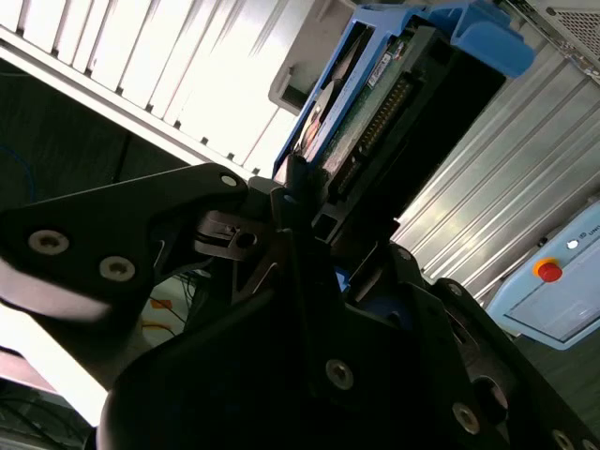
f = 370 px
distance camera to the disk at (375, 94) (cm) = 12
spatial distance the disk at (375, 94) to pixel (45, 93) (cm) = 150
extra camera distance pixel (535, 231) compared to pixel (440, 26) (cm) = 46
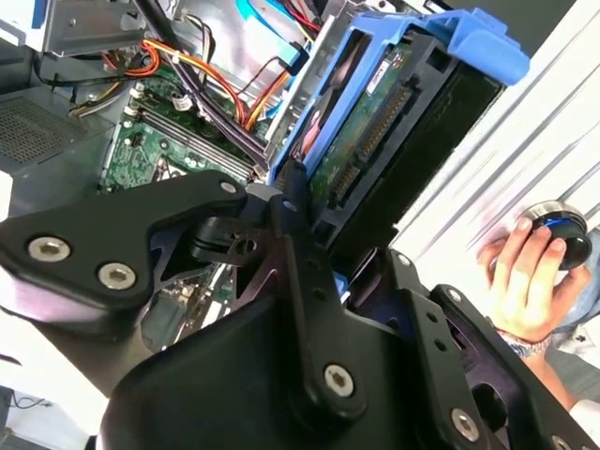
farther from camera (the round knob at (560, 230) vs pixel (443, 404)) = round knob at (560, 230)
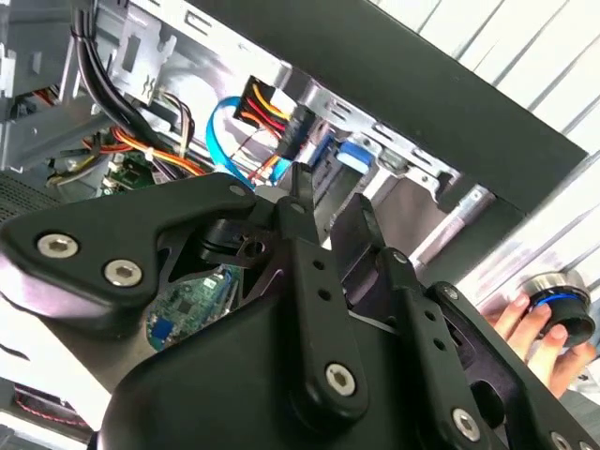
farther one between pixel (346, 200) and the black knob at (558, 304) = black knob at (558, 304)
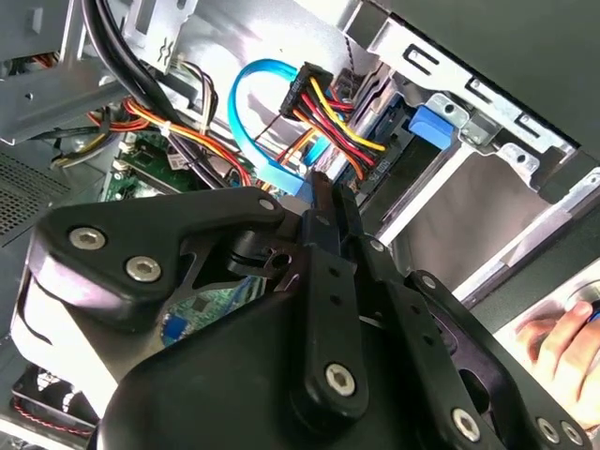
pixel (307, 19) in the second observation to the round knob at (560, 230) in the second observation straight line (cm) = 34
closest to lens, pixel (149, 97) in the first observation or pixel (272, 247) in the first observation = pixel (272, 247) in the first observation
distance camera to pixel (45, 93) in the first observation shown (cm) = 126
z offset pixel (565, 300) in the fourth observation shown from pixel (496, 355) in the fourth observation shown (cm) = 27
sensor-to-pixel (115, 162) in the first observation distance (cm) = 139
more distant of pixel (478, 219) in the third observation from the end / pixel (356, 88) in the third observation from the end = pixel (478, 219) in the third observation from the end
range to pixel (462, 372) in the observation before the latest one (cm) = 8
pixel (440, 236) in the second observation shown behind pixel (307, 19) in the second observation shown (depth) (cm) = 20
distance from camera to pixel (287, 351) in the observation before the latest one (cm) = 7
